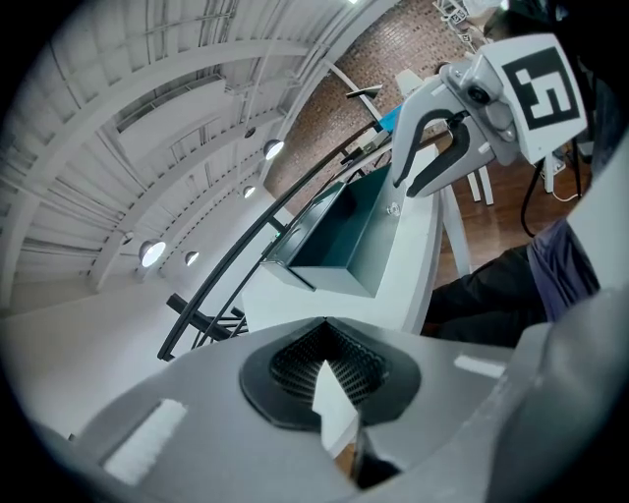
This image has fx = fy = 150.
The estimated depth of the spot at pixel column 260, row 124 from the camera is 209 centimetres.
Of the pair the spot at pixel column 286, row 139 and the spot at pixel column 202, row 225, the one farther out is the spot at pixel column 202, row 225.
The camera is separated from the spot at pixel column 206, row 150 by 175 centimetres.
As far as I can tell, the spot at pixel column 301, row 130 is 230 centimetres from the camera.
The distance from the camera to the spot at pixel column 209, row 191 comes out to 277 centimetres.
